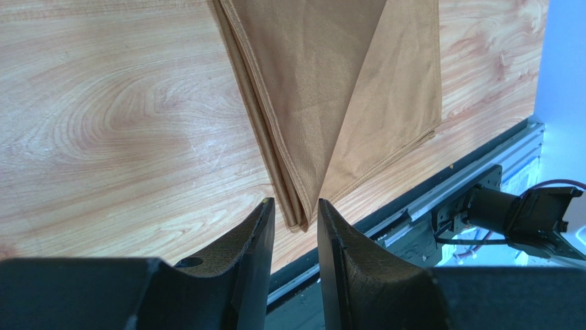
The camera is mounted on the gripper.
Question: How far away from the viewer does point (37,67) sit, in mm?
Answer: It's about 156 millimetres away.

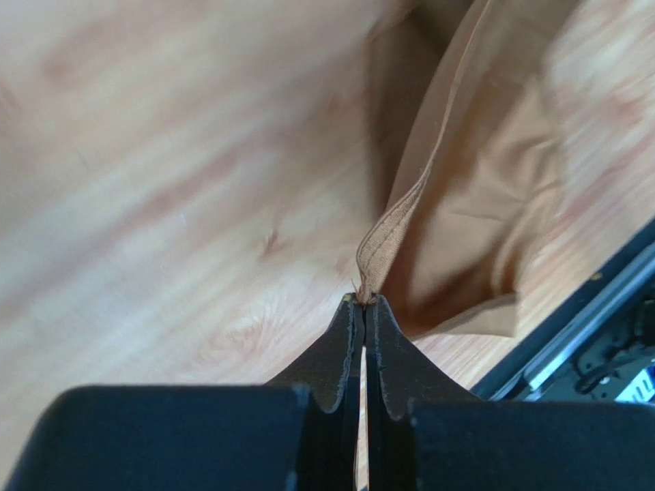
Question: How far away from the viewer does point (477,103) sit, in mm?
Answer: It's about 344 millimetres away.

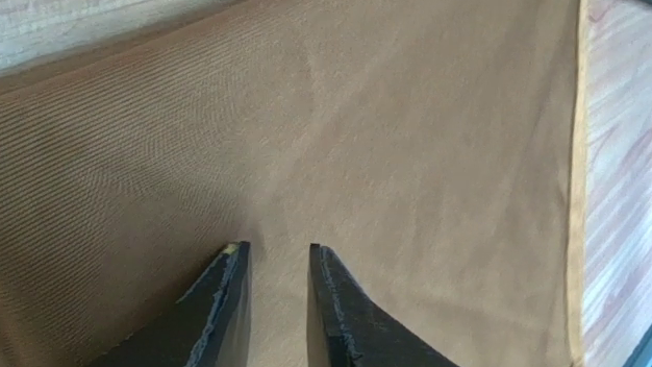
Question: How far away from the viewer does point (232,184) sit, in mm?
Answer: It's about 147 millimetres away.

